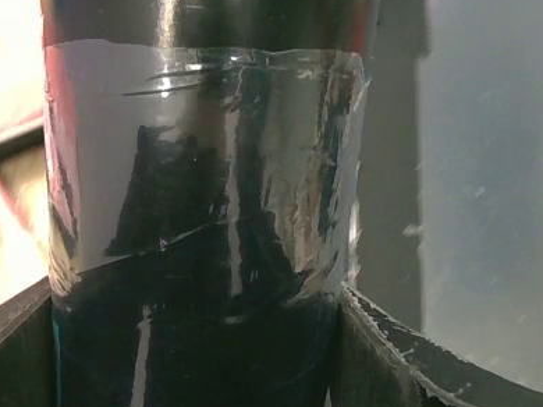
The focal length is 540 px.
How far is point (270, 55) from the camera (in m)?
0.083
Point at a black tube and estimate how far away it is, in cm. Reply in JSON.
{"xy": [209, 24], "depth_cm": 8.0}
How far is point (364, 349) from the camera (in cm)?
10.4
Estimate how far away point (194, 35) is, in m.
0.080
